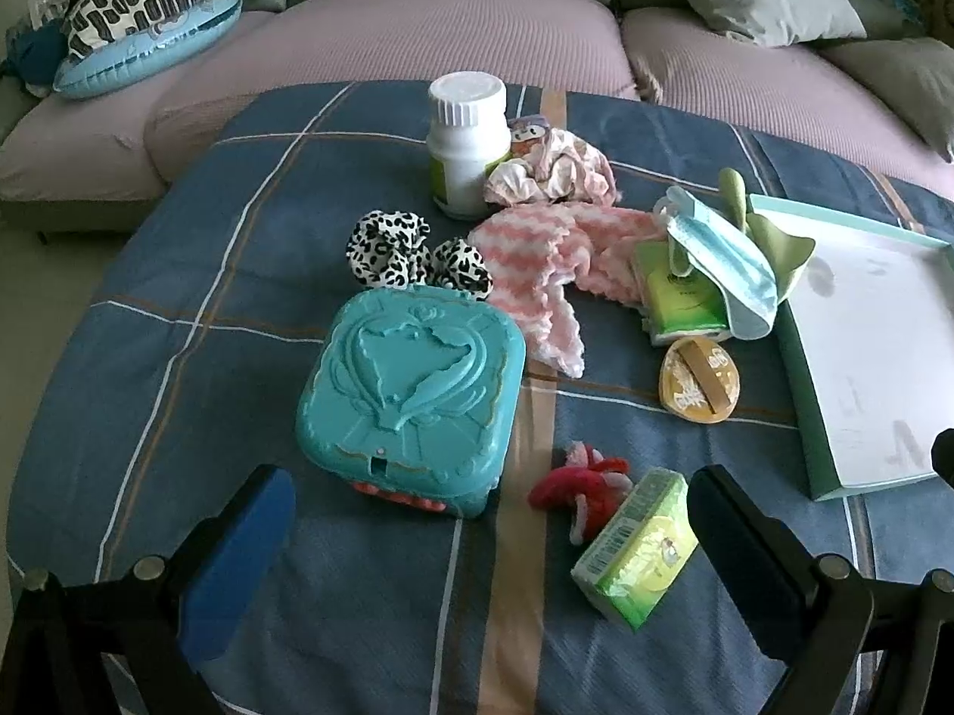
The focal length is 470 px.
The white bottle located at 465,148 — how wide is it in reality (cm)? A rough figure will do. 6 centimeters, roughly.
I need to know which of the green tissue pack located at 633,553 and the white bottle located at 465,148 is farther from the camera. The more distant is the white bottle.
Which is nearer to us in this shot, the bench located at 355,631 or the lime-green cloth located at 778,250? That would be the bench.
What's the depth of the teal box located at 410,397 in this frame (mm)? About 166 millimeters from the camera.
